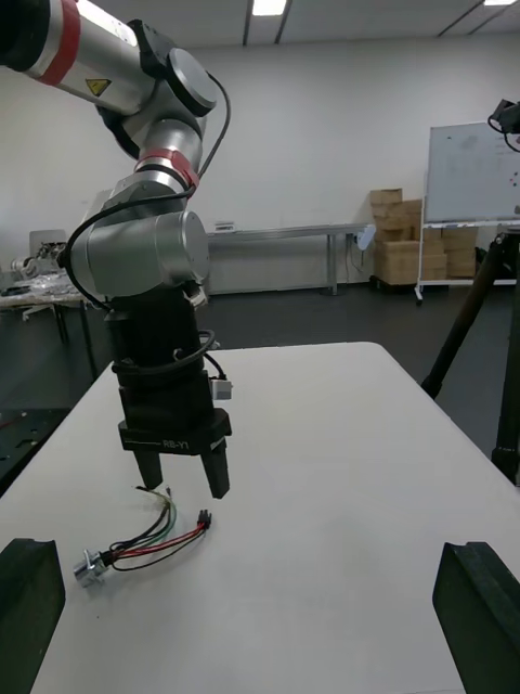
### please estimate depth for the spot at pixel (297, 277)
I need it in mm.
Approximately 5518 mm.

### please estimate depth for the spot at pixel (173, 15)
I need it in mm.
Approximately 4141 mm.

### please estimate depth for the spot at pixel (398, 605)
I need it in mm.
Approximately 411 mm.

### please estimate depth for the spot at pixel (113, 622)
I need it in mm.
Approximately 411 mm.

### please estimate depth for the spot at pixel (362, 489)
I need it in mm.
Approximately 588 mm.

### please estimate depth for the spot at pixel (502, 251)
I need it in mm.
Approximately 966 mm.

